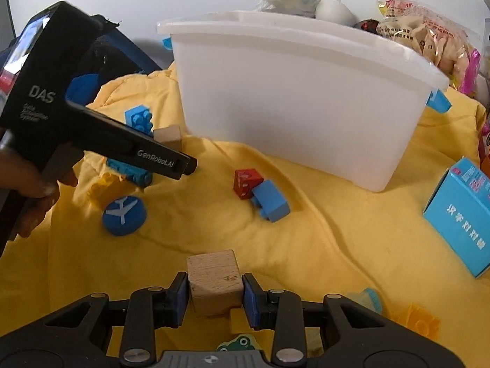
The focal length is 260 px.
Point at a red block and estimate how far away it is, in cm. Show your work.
Pixel: (246, 182)
Edges: (235, 193), (254, 169)
Span in pixels = √((254 - 235)² + (193 - 169)²) = 31 px
Real span ≈ 2.7 cm
Depth = focal length · real span / span in pixels = 260 · 2.7 / 31 = 22.6 cm
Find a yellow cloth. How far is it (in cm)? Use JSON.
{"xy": [323, 235], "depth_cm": 19.2}
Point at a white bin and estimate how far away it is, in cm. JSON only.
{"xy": [288, 98], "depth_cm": 20.2}
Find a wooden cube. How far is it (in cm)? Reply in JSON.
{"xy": [215, 280], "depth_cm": 12.9}
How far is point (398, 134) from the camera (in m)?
0.171
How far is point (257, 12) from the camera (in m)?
0.268
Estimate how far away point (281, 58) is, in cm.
17.3
